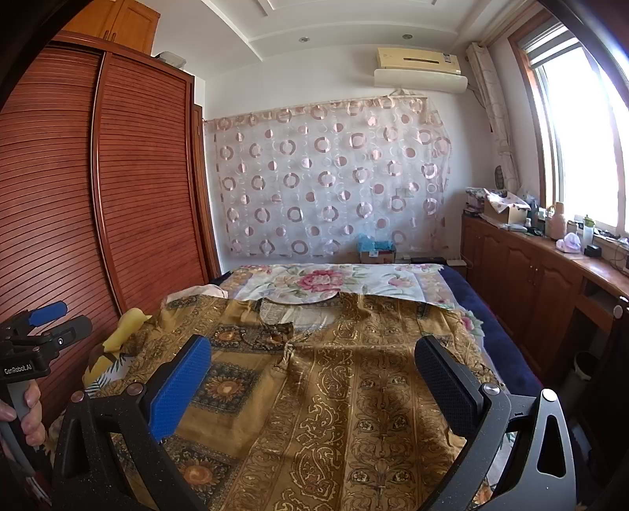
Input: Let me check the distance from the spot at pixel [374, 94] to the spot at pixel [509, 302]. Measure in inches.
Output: 77.2 inches
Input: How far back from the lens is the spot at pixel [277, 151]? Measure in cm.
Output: 197.4 centimetres
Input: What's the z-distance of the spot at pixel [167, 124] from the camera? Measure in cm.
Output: 95.0 centimetres
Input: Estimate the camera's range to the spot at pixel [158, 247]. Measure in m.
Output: 0.998 metres
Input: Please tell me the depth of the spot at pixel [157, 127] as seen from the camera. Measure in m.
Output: 0.880 metres
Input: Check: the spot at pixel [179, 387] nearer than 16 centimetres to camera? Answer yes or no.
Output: yes
